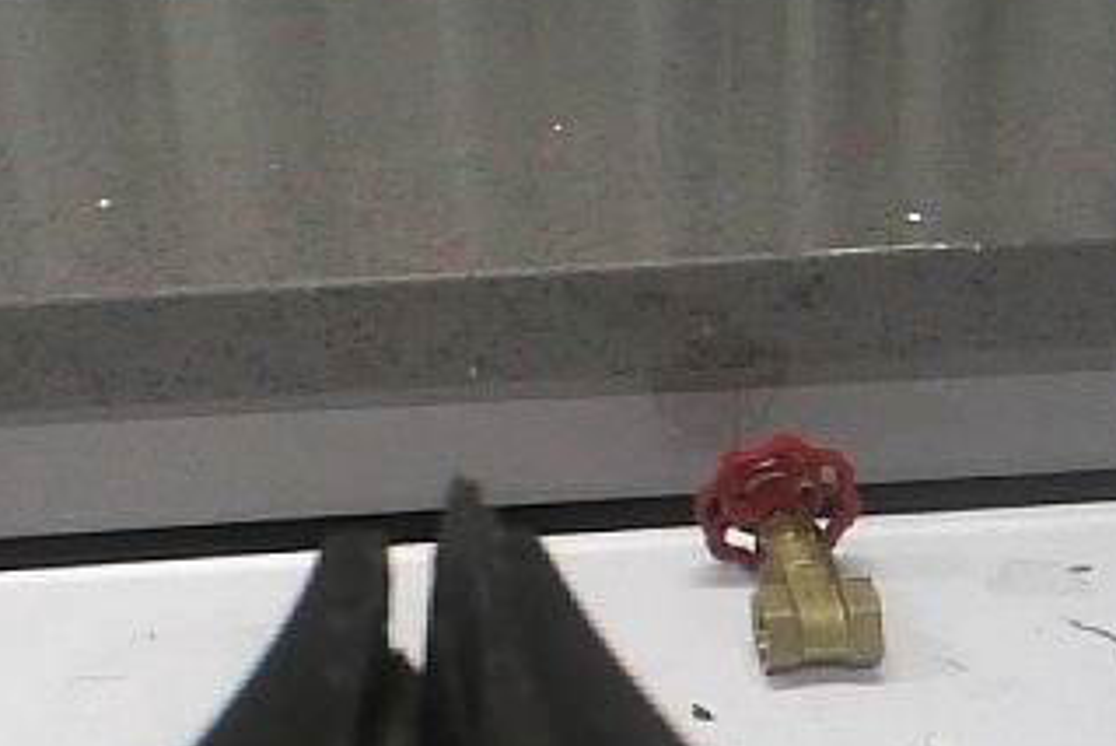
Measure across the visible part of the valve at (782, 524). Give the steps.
Actual size ≈ 7.2 cm
Edge pixels: (767, 442), (808, 666)
Size in pixels = sqrt((808 - 767)^2 + (666 - 442)^2) = 228 px
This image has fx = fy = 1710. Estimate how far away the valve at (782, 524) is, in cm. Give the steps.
Distance = focal length * actual size / size in pixels = 1710 * 7.2 / 228 = 54.0 cm
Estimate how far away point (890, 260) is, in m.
0.563
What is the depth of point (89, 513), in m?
0.594
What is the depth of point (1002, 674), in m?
0.491
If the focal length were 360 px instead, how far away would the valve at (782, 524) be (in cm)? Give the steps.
Distance = focal length * actual size / size in pixels = 360 * 7.2 / 228 = 11.4 cm
